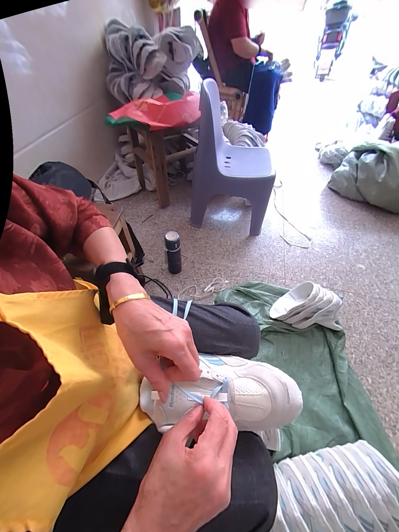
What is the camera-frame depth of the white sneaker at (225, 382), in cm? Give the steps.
Edges: (139, 393), (301, 393)
Real span across the view ≈ 24.9 cm
Span in pixels = 301 − 139 = 162 px
Focal length ≈ 190 px
Depth = focal length × real span / span in pixels = 190 × 24.9 / 162 = 29.2 cm
